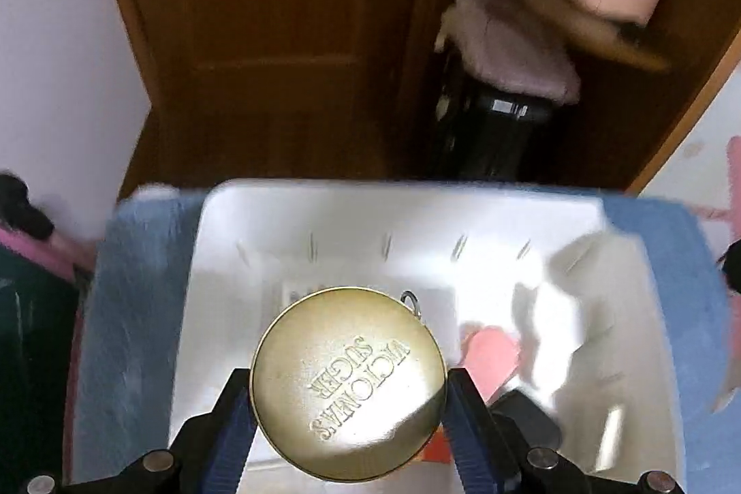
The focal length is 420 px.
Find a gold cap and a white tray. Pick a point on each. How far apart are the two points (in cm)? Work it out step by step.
Gold cap: at (347, 374), depth: about 10.6 cm
White tray: at (528, 263), depth: about 32.7 cm
Difference in the image plane: about 15.6 cm
Depth difference = 32.7 - 10.6 = 22.1 cm
Distance = sqrt(difference in the image plane^2 + depth difference^2) = sqrt(15.6^2 + 22.1^2) = 27.1 cm
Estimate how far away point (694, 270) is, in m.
0.34
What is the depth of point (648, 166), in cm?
61.3
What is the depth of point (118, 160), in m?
1.02
